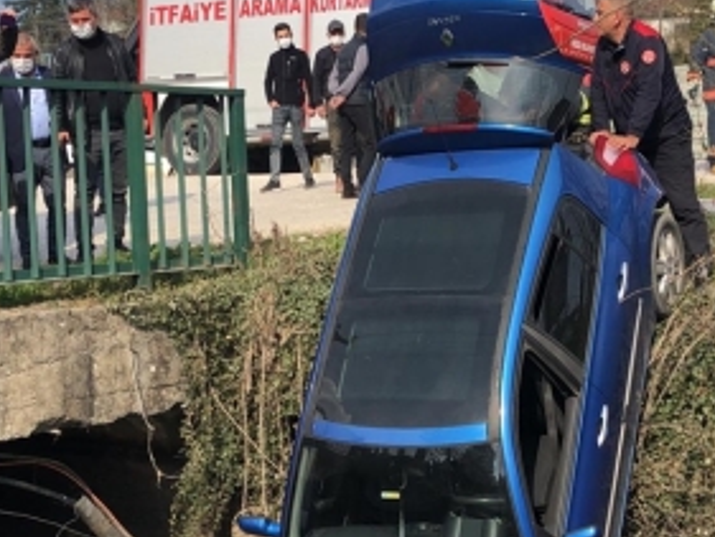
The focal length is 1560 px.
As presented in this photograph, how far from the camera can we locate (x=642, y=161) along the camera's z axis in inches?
310

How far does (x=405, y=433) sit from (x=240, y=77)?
644 inches

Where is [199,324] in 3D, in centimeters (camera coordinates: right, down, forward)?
(-85, 30, 841)

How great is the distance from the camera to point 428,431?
5961mm

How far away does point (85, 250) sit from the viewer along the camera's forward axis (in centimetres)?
830

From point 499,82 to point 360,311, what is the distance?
158 centimetres

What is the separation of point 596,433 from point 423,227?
3.68ft

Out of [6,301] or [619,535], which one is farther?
[6,301]

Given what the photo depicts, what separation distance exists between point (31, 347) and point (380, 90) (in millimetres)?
2134

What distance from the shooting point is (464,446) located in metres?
5.89

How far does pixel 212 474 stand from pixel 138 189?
162 centimetres

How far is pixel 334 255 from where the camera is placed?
8944 millimetres

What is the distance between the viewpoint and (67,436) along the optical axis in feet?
32.4

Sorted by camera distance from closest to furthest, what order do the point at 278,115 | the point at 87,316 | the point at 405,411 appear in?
the point at 405,411, the point at 87,316, the point at 278,115

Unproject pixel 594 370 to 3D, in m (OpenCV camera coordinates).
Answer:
(0.99, 0.42, 6.51)

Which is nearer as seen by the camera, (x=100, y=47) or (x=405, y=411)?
(x=405, y=411)

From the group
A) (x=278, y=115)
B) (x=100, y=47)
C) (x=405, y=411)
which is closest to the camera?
(x=405, y=411)

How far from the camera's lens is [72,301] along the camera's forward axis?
8.22 m

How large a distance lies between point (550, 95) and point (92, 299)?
2.69 m

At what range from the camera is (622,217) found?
7169 millimetres

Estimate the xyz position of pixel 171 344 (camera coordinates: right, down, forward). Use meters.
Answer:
(-1.00, 0.41, 8.40)

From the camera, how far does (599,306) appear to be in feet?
22.0

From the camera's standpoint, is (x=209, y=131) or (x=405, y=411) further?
(x=209, y=131)
